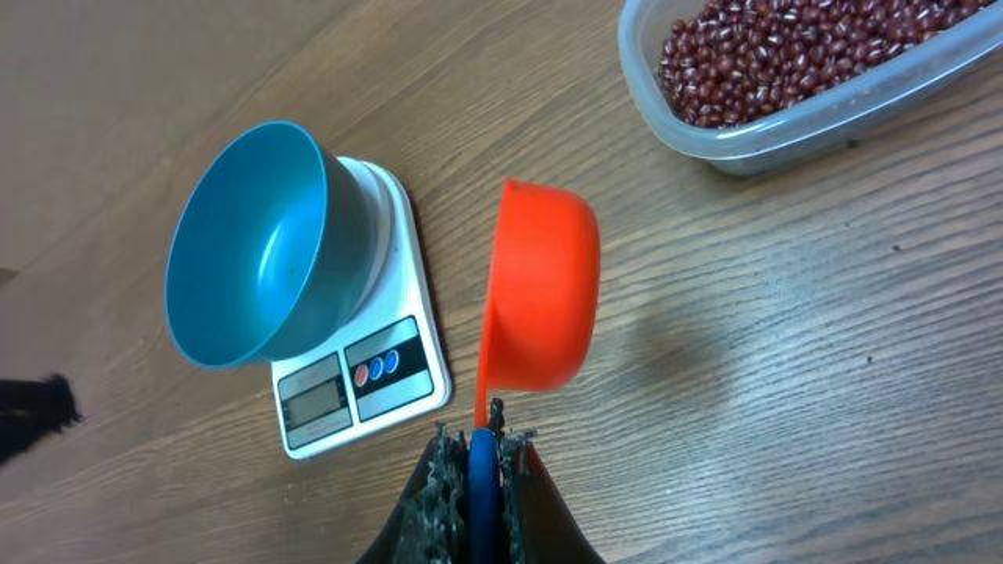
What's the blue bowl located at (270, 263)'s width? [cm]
16.1cm.

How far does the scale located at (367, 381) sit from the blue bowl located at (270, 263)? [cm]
13.3cm.

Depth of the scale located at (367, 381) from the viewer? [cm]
35.4cm.

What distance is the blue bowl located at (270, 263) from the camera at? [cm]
40.4cm.

